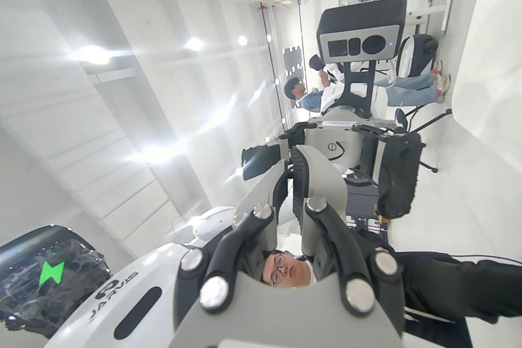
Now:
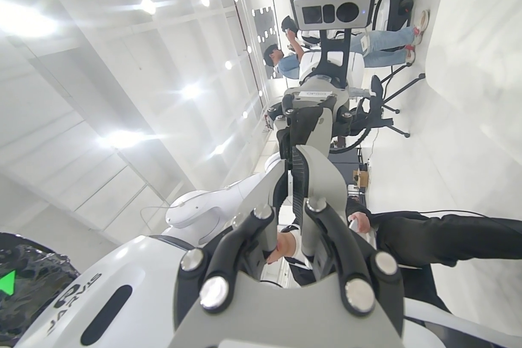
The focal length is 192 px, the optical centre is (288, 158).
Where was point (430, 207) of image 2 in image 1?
[463, 251]
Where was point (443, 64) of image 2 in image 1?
[470, 101]
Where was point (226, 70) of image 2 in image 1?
[254, 99]
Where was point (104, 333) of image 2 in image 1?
[135, 329]
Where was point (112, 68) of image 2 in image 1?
[159, 94]
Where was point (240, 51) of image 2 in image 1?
[268, 83]
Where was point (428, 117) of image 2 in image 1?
[456, 152]
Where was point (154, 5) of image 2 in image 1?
[200, 44]
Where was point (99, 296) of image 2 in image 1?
[133, 294]
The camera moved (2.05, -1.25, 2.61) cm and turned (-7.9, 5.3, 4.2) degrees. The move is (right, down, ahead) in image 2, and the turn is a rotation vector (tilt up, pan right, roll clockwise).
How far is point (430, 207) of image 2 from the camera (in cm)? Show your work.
In image 1: (463, 251)
Lens distortion: small
Without the rotation = (463, 251) rotated by (7.9, -5.3, -4.2) degrees = (430, 204)
Shift in y = 204 − 207 = -3 px, too small to triangulate
Depth by eye ≈ 174.5 cm
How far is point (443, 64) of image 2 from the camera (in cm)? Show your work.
In image 1: (470, 101)
Lens distortion: small
Without the rotation = (470, 101) rotated by (7.9, -5.3, -4.2) degrees = (442, 64)
Shift in x = 442 − 443 = -1 px, too small to triangulate
Depth by eye ≈ 28.2 cm
